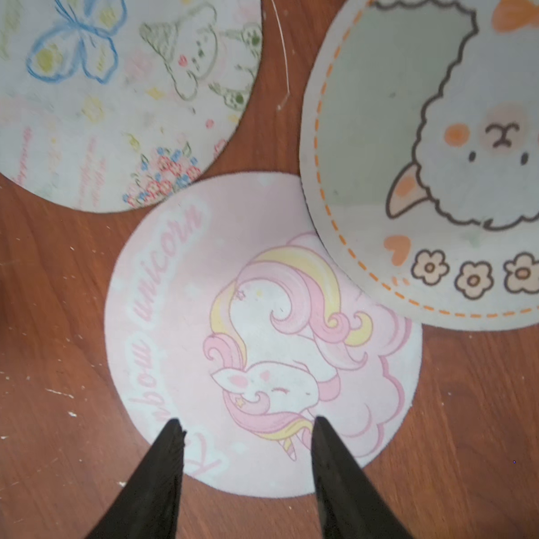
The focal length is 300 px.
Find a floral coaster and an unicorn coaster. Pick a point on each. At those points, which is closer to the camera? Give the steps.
Floral coaster: at (499, 130), depth ≈ 14.2 cm
Unicorn coaster: at (247, 341), depth ≈ 17.3 cm
Comparison: 14.2 < 17.3
Closer to the camera: floral coaster
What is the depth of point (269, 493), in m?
0.188
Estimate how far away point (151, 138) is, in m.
0.159
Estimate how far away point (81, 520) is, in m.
0.207
